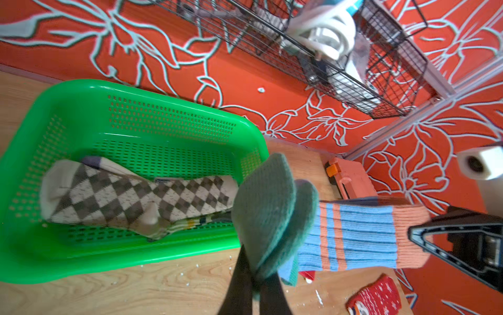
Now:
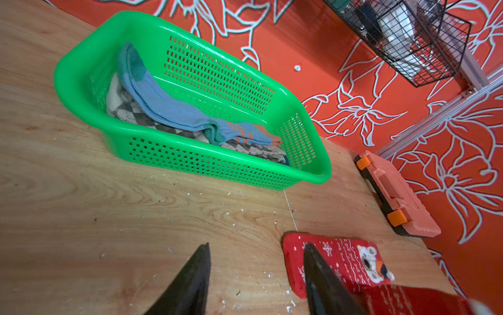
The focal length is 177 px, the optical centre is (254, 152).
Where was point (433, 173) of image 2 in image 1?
[396, 175]
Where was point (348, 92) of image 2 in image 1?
[317, 106]
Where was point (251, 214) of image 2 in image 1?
[206, 267]
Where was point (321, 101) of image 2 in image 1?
[290, 115]
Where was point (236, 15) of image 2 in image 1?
[185, 48]
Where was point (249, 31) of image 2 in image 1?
[203, 62]
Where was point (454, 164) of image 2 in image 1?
[415, 169]
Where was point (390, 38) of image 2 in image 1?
[338, 92]
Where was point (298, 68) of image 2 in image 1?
[261, 89]
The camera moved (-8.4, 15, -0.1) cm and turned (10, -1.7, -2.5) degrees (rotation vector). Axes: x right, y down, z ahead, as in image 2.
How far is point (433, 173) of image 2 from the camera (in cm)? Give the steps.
Same point in image 1: (396, 175)
Lens distortion: small
With the camera's turn undone = (396, 175) rotated by (-10, 1.7, 2.5) degrees = (409, 215)
Parallax in y = 215 - 173 = 42 px
Pixels from centre = 215 - 152 = 63 px
Depth = (focal length * move down - pixels from centre * move ahead) / parallax = (177 * 15 - 63 * (-0.1)) / 42 = (2655 - (-6.3)) / 42 = 2661.3 / 42 = 63.4 cm
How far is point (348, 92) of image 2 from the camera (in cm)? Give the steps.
Same point in image 1: (317, 106)
Lens distortion: small
With the camera's turn undone = (317, 106) rotated by (-10, 1.7, 2.5) degrees = (322, 140)
Parallax in y = 140 - 92 = 48 px
Pixels from centre = 140 - 152 = -12 px
Depth = (focal length * move down - pixels from centre * move ahead) / parallax = (177 * 15 - (-12) * (-0.1)) / 48 = (2655 - 1.2) / 48 = 2653.8 / 48 = 55.3 cm
